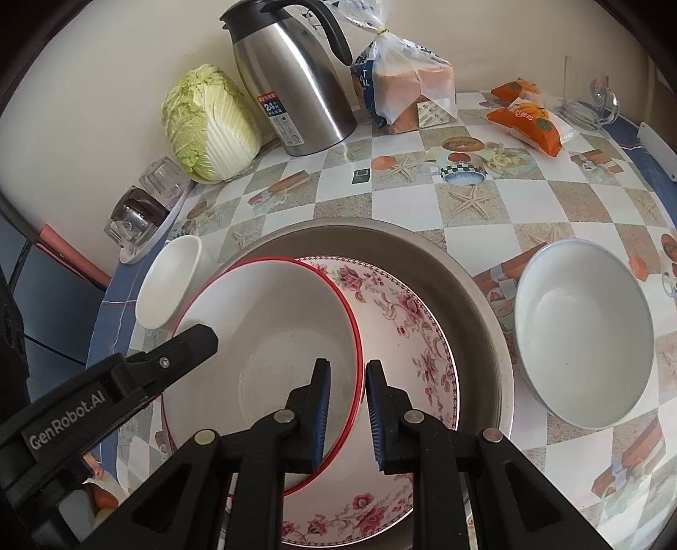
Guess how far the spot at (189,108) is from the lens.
0.242 meters.

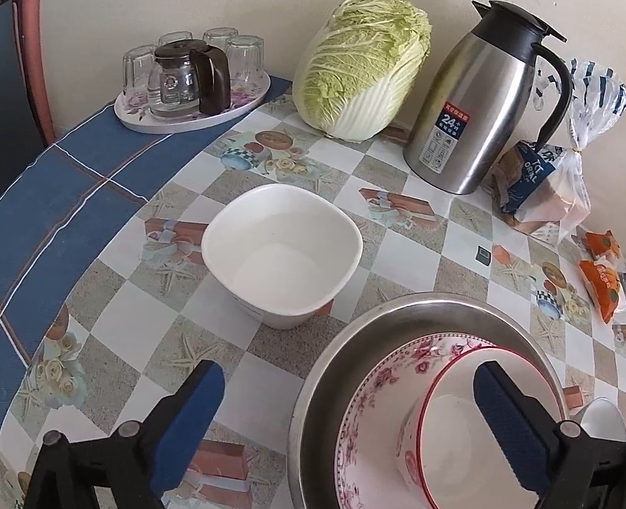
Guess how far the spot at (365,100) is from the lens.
0.341 meters.

